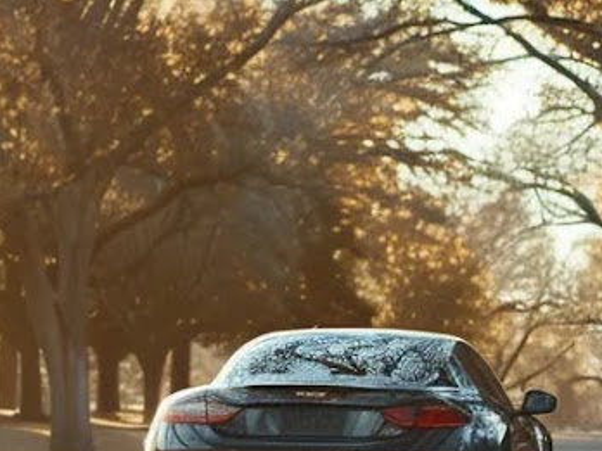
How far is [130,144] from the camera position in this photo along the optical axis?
48764 millimetres

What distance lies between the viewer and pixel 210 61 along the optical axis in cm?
4924

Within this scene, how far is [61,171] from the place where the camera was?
48.8m

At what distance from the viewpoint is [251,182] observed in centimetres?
6172

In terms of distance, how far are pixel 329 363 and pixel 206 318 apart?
186 ft

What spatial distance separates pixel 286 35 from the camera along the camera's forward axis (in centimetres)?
5174

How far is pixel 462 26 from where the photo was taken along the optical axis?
1571 inches

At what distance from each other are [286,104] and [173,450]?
1466 inches

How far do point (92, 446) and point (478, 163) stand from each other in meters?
14.4

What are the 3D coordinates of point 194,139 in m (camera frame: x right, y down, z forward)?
(-1.72, -1.40, 52.20)

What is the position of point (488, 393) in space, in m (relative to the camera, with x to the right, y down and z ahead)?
(1.13, 1.01, 19.29)

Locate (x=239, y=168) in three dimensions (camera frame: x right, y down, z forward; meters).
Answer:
(-1.04, -0.97, 54.44)

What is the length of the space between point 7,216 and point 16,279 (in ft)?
73.5

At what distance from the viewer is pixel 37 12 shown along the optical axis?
47739 mm

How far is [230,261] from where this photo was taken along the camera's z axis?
232ft

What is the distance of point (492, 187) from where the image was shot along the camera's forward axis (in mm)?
72234
